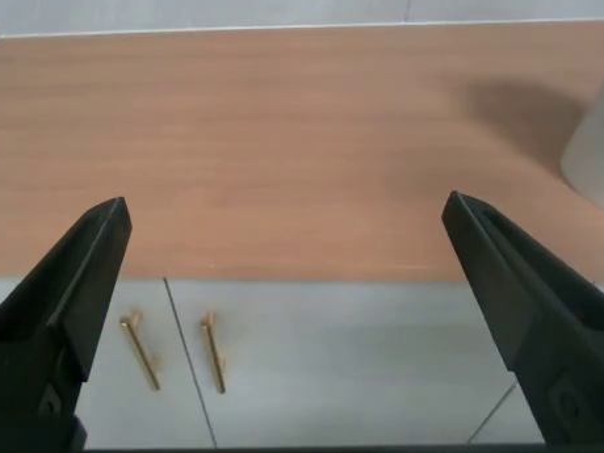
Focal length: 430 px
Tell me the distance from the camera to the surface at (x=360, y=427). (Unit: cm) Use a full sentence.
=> From the viewpoint of this photo, the surface at (x=360, y=427) is 69.5 cm away.
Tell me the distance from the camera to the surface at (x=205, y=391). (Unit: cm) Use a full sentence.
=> From the viewpoint of this photo, the surface at (x=205, y=391) is 59.0 cm away.
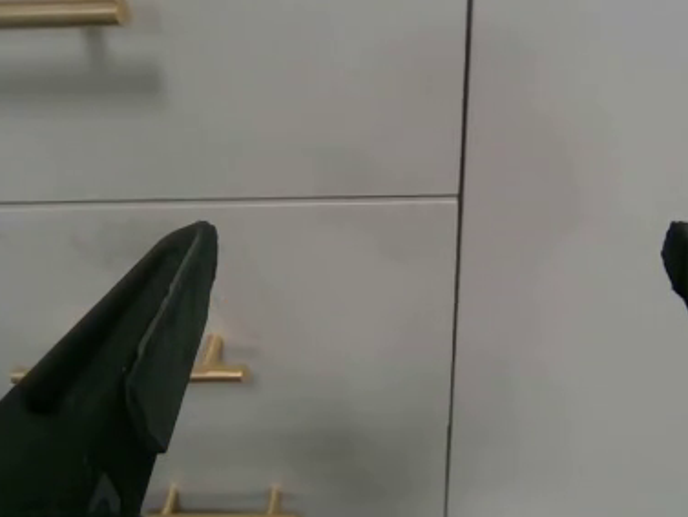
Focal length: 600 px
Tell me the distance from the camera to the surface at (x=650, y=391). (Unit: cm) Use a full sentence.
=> From the viewpoint of this photo, the surface at (x=650, y=391) is 46.4 cm away.
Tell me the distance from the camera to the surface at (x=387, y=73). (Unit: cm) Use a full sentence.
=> From the viewpoint of this photo, the surface at (x=387, y=73) is 27.7 cm away.
